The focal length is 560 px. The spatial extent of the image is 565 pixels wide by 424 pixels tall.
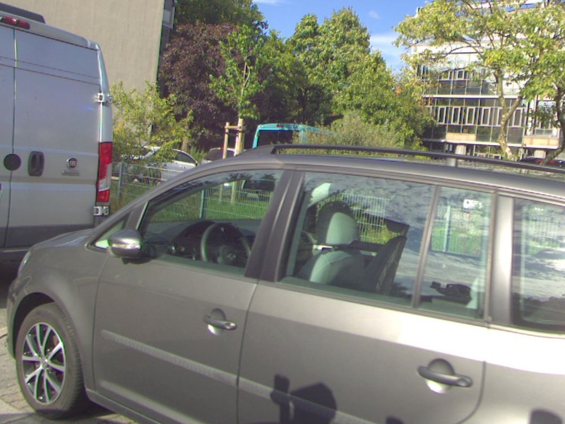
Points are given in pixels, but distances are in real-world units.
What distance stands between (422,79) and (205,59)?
27.5 m

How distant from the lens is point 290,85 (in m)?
43.7

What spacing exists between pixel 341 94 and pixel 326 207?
41.4 m

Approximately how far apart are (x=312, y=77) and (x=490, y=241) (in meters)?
45.1

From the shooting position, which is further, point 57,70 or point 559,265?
point 57,70

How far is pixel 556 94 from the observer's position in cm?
614

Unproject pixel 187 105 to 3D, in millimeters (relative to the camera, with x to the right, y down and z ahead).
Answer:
(-5367, -6009, 33713)

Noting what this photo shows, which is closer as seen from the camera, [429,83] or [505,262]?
[505,262]

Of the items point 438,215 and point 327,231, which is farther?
point 327,231

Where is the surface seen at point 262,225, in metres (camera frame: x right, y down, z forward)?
(-0.07, 0.05, 2.38)

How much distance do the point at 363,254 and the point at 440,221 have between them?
0.59 meters

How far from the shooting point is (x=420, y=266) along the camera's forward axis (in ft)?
10.5

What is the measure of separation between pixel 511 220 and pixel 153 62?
35047 mm

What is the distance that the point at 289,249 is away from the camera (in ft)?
8.03

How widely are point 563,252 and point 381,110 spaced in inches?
1524

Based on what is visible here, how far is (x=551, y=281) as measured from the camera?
197cm

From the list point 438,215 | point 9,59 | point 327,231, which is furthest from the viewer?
point 9,59

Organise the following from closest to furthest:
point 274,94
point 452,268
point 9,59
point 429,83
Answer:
point 452,268, point 9,59, point 429,83, point 274,94

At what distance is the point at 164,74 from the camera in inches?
1348

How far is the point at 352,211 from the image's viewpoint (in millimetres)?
2739

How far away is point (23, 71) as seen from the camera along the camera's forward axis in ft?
17.6

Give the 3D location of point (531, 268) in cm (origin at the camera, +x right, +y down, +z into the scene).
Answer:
(90, 20, 190)

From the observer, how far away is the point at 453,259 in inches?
133
